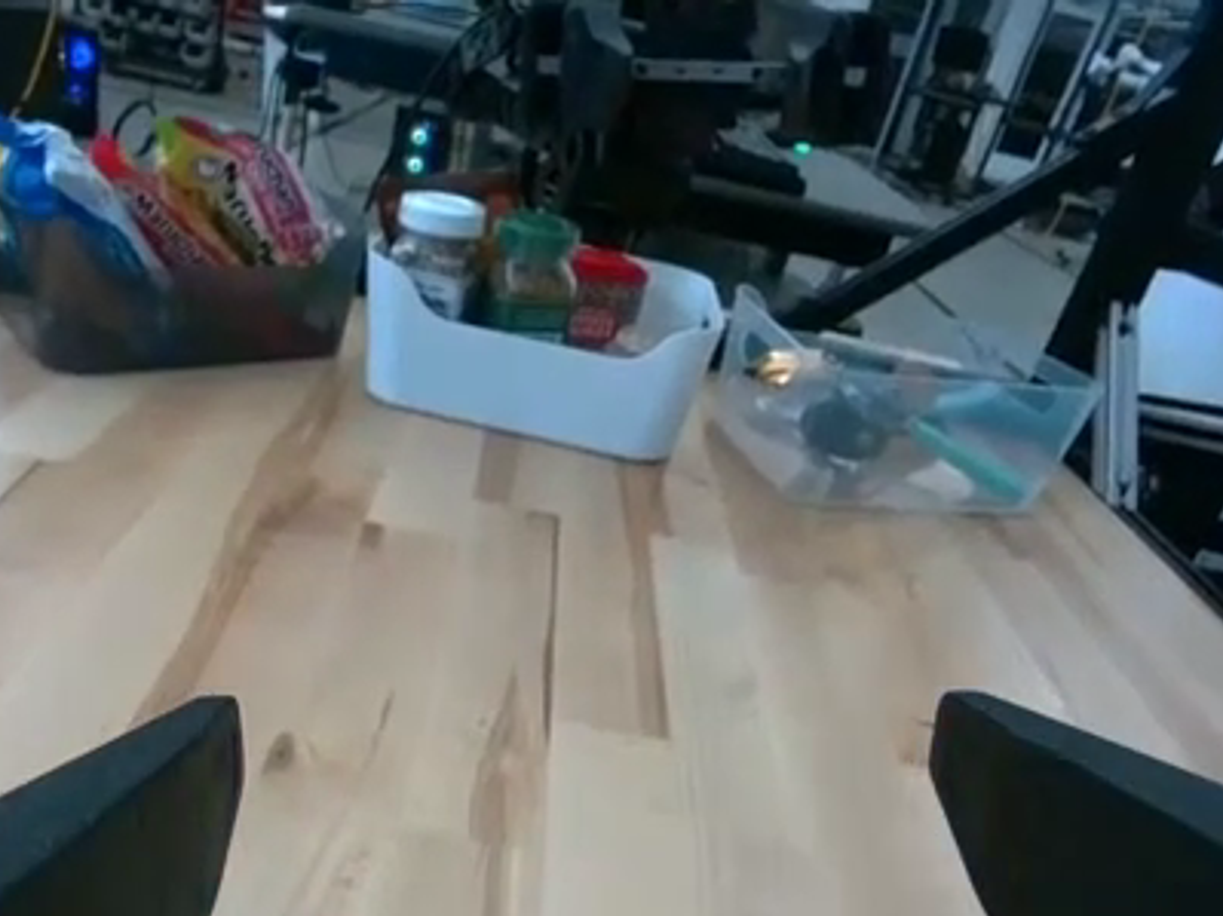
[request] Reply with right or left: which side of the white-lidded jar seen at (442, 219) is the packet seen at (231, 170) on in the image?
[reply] Left
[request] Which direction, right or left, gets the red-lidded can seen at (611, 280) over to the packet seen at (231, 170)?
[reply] Left
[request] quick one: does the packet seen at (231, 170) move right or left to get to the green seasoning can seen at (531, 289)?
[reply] Right
